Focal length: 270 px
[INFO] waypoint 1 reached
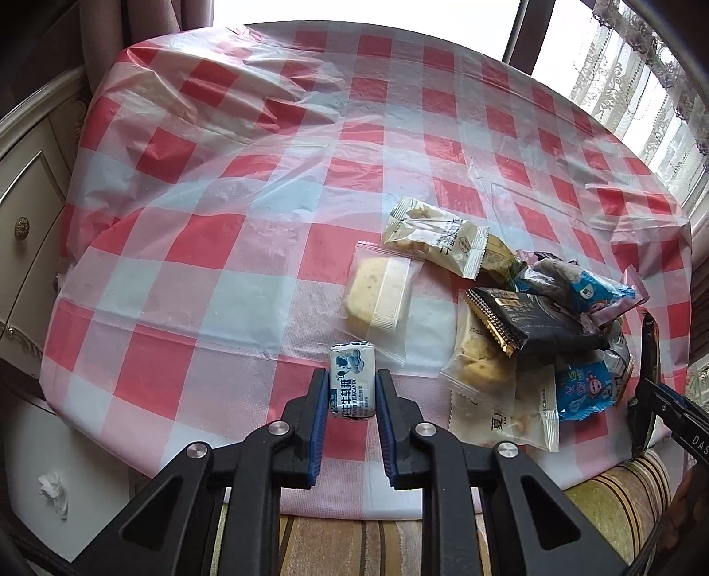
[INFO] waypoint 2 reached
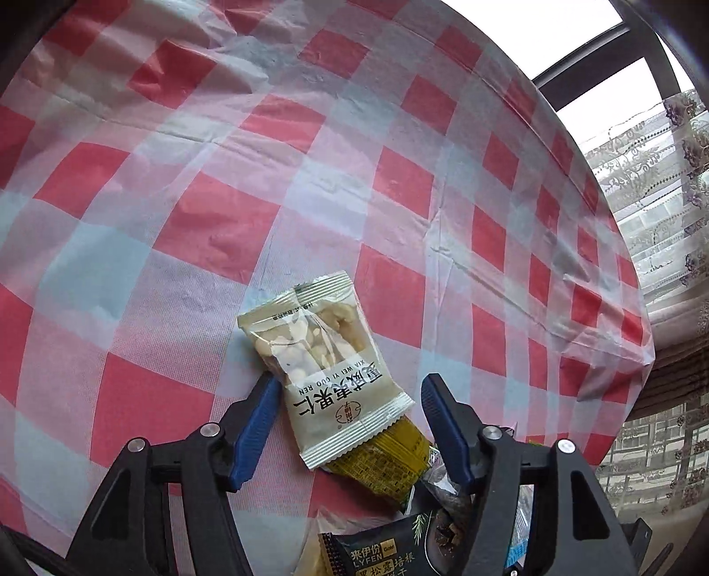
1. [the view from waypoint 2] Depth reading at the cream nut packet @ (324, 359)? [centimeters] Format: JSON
{"answer_cm": 11.6}
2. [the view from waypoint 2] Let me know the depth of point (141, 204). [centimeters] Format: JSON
{"answer_cm": 10.8}
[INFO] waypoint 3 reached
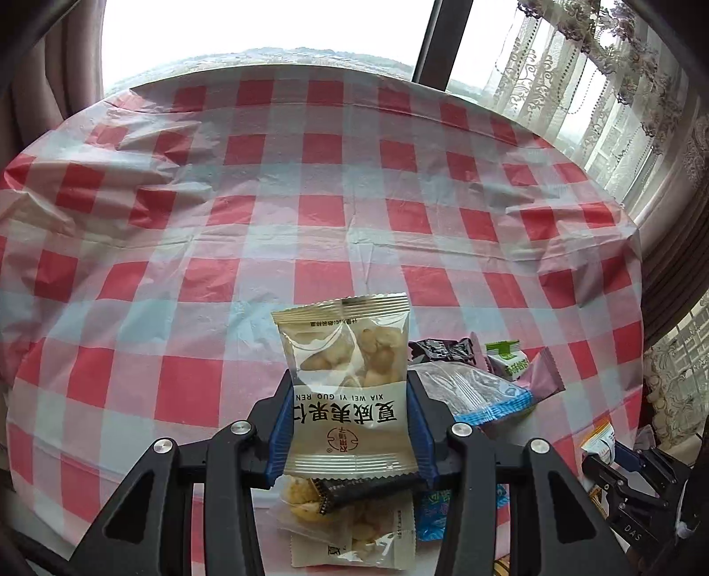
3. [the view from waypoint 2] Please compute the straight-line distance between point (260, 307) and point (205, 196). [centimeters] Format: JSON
{"answer_cm": 7.6}
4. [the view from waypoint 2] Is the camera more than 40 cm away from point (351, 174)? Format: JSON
{"answer": false}
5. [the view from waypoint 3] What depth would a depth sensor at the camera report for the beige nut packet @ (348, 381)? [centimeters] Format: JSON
{"answer_cm": 10.4}
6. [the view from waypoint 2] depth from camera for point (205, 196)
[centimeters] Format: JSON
{"answer_cm": 12.9}
